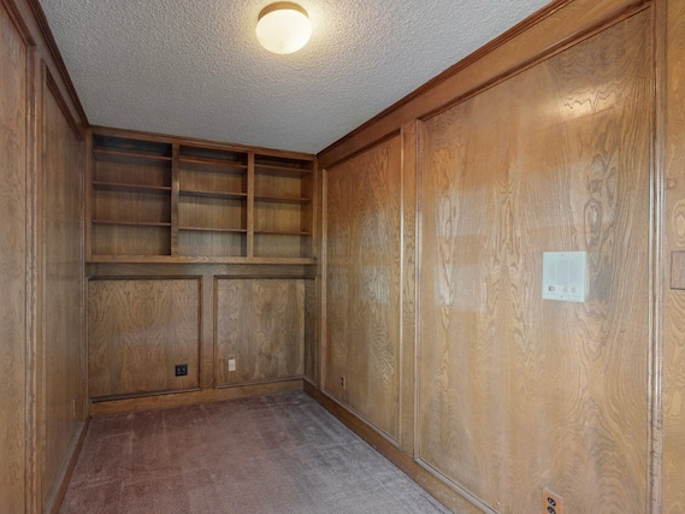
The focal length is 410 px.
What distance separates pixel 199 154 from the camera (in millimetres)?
3788

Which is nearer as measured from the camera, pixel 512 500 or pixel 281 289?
pixel 512 500

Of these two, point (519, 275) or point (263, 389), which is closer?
point (519, 275)

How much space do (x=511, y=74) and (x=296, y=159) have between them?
2.44 metres

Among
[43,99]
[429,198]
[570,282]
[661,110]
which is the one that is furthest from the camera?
[429,198]

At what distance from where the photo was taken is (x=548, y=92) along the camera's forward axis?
1.68 metres

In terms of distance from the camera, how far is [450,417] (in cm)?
218

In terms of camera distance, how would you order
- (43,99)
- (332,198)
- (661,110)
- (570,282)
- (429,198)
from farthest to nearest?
1. (332,198)
2. (429,198)
3. (43,99)
4. (570,282)
5. (661,110)

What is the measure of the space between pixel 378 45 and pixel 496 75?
0.57m

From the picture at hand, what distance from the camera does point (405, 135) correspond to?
2.54m

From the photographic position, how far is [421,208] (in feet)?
8.00

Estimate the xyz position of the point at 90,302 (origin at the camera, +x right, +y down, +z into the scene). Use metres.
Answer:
(-2.07, 0.38, 3.40)

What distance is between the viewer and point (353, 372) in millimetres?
3222

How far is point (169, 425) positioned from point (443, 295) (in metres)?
2.41

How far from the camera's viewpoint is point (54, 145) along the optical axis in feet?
7.17

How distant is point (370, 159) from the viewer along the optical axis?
302cm

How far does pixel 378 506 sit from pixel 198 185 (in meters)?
3.00

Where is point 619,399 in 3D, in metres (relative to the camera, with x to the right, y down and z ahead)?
(0.96, 0.49, 1.41)

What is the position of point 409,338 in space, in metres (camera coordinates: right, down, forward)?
(0.42, 0.50, 2.52)

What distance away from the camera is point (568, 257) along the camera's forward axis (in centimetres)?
158

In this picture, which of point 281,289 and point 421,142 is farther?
point 281,289

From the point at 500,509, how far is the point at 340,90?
7.70 feet

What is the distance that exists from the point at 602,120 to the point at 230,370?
11.4ft
